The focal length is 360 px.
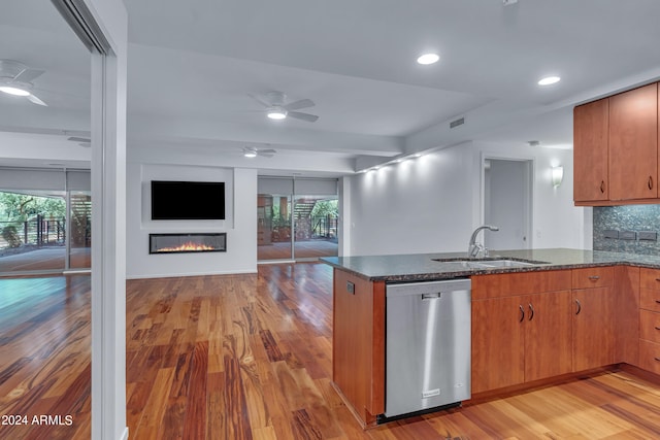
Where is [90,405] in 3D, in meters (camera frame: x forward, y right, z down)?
(1.78, -1.20, 0.93)

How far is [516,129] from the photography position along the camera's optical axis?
4.22 meters

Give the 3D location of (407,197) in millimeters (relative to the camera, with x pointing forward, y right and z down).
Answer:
(6367, 1387, -404)

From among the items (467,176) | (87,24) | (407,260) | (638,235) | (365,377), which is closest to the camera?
(87,24)

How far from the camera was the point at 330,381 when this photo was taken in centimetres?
274

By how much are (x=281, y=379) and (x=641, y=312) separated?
2.82 metres

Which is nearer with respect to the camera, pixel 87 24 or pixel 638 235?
pixel 87 24

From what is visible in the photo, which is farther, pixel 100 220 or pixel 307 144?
pixel 307 144

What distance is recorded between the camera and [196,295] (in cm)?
568

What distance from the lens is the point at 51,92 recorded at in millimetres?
1524

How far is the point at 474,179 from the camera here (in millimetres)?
4707

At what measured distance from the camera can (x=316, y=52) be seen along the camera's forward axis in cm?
241

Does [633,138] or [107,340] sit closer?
[107,340]

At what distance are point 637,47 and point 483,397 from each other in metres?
2.57

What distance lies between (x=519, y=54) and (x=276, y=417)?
2.89 metres

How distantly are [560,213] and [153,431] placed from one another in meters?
5.73

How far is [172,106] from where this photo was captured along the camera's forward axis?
4273mm

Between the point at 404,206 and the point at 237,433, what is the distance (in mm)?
5000

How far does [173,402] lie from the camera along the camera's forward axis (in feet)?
7.96

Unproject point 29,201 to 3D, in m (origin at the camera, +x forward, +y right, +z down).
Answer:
(1.41, -1.19, -0.07)

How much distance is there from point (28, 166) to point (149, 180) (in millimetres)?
6648

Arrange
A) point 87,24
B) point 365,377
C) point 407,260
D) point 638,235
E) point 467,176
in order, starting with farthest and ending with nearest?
point 467,176, point 638,235, point 407,260, point 365,377, point 87,24

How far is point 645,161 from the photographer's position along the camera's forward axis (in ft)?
9.54
